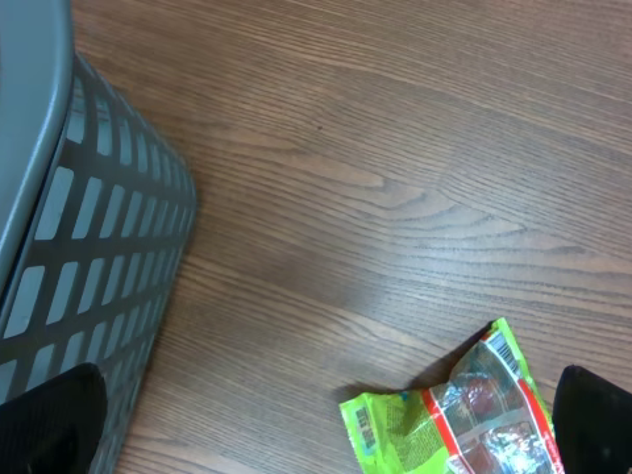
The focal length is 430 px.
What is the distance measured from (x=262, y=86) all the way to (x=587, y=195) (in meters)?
0.309

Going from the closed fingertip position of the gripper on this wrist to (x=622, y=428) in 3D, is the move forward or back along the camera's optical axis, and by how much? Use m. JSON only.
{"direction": "back", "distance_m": 0.026}

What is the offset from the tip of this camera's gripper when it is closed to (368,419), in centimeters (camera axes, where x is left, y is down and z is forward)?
(-4.1, 11.4, 24.9)

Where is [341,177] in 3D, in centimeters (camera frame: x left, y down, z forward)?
(-2.3, -5.4, 38.6)

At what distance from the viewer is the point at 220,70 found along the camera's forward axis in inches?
15.59

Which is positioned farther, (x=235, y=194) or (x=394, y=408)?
(x=235, y=194)

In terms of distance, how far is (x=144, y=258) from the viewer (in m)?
0.266

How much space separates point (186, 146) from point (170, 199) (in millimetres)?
130

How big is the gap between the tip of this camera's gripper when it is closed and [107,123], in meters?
0.144

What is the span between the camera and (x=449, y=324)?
0.377m

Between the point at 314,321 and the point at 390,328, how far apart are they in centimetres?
6.8

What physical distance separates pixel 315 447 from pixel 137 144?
0.302 meters

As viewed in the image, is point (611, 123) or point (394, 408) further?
point (611, 123)

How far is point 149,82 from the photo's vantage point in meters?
0.400

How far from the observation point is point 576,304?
37.1cm

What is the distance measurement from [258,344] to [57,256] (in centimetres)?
24.6

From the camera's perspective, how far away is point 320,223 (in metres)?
0.386

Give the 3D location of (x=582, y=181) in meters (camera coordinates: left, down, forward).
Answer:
(-0.238, -0.050, 0.374)

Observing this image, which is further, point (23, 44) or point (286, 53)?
point (286, 53)

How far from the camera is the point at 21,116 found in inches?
4.24

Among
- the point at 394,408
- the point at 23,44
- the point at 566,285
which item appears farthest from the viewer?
the point at 566,285

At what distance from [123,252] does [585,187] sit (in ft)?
1.231

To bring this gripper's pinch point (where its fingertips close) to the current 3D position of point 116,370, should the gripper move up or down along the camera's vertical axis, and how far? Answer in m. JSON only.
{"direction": "down", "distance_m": 0.053}

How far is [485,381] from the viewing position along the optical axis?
0.340 meters

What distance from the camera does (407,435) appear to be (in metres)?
0.334

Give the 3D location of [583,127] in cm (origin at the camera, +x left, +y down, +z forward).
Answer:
(-24.0, -9.8, 37.5)

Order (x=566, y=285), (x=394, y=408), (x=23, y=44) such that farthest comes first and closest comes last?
1. (x=566, y=285)
2. (x=394, y=408)
3. (x=23, y=44)
